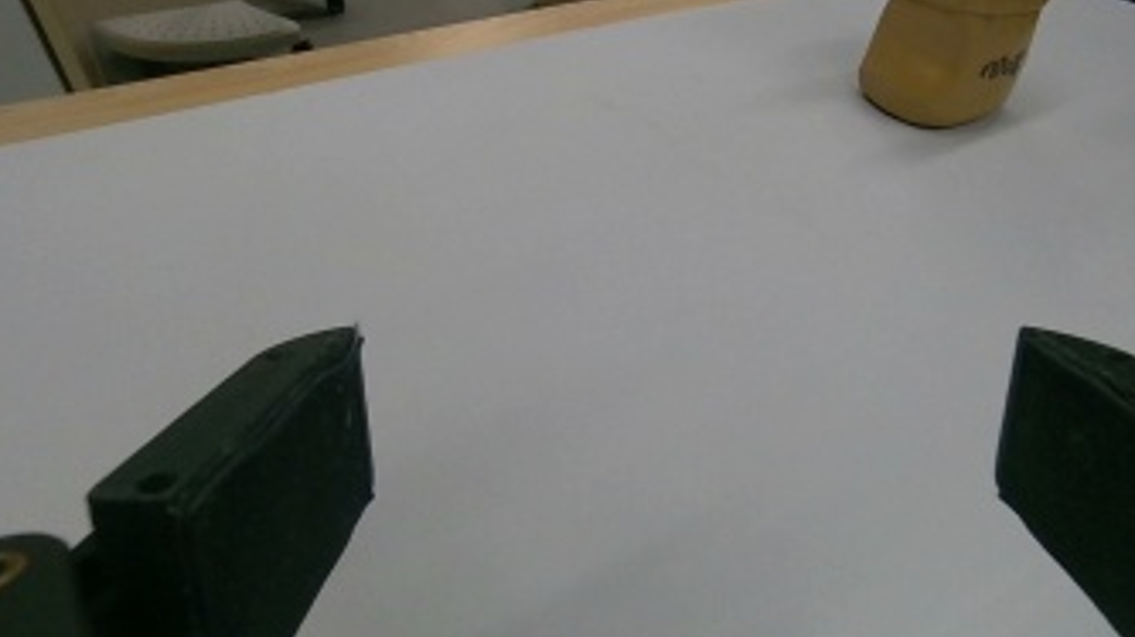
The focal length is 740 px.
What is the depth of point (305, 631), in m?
0.179
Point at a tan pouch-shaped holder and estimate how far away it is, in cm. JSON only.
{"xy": [945, 56], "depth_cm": 36.4}
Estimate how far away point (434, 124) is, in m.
0.373
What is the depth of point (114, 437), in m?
0.221
